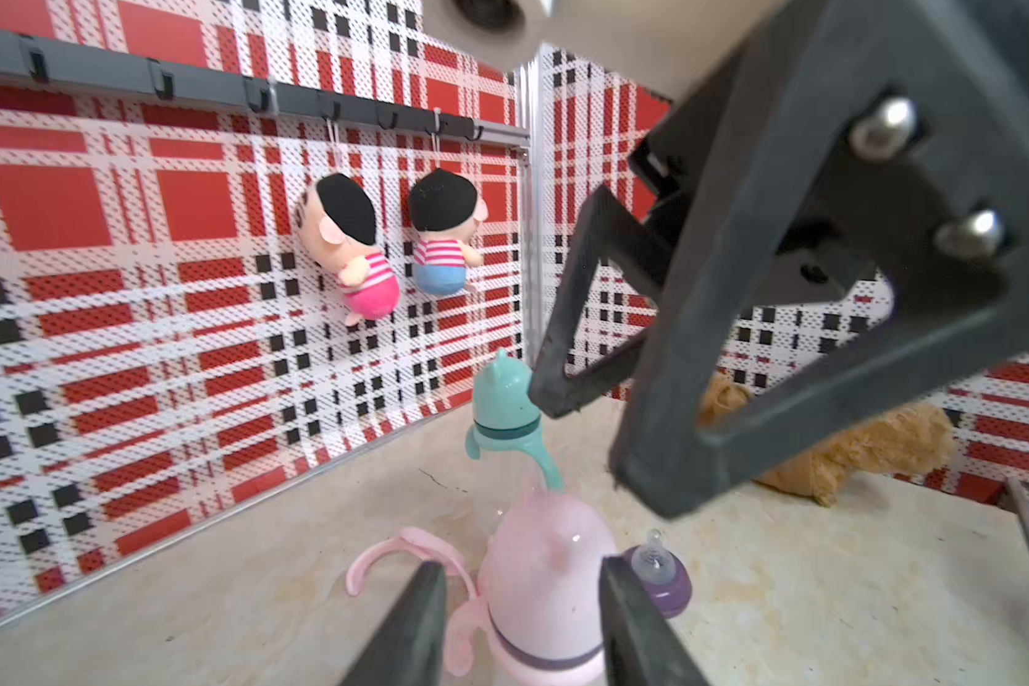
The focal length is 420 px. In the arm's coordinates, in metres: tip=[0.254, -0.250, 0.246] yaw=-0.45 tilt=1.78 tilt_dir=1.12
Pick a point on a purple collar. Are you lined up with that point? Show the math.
Purple collar: pixel (657, 574)
Where the gripper would land if it went straight down: below the picture
Error right in the picture ~ 0.113 m
Error up in the picture ~ 0.224 m
Picture right, in the arm's axes = (cos(yaw), sin(yaw)) = (cos(-0.45), sin(-0.45)) = (0.900, -0.435)
Picture up, in the arm's axes = (-sin(yaw), cos(yaw)) = (0.435, 0.900)
Move = error right * picture right + error up * picture up = 0.113 * (0.900, -0.435) + 0.224 * (0.435, 0.900) = (0.199, 0.152) m
New position = tip + move = (0.254, -0.250) + (0.199, 0.152) = (0.453, -0.098) m
Length of the move = sqrt(0.199**2 + 0.152**2) = 0.250 m
Lined up (within 0.02 m)? 0.250 >= 0.02, so no
